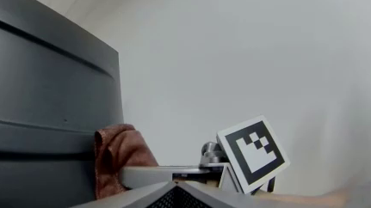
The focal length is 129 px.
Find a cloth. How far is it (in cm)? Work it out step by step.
Pixel: (117, 156)
Edge pixels: (94, 166), (149, 148)
Size in the image = √((149 - 94)² + (166 - 148)²) = 58 px
Real size ≈ 7.5 cm
Depth = focal length · real size / size in the image = 129 · 7.5 / 58 = 16.7 cm
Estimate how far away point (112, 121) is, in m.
0.197
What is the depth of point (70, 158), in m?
0.117
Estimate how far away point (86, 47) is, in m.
0.185
